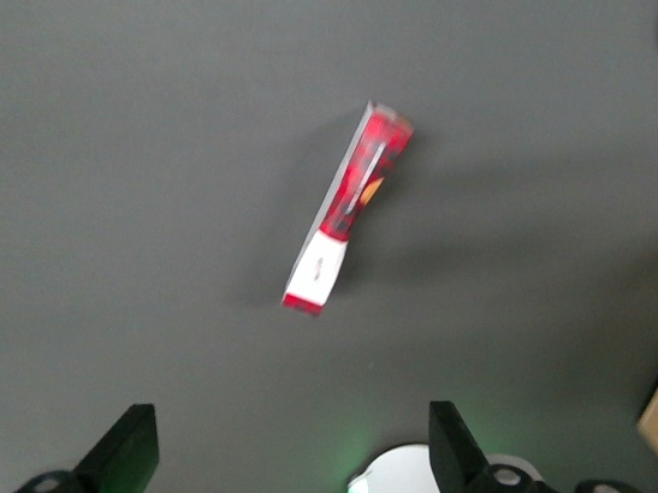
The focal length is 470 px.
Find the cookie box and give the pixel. <348, 206>
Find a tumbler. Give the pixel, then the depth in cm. Not found.
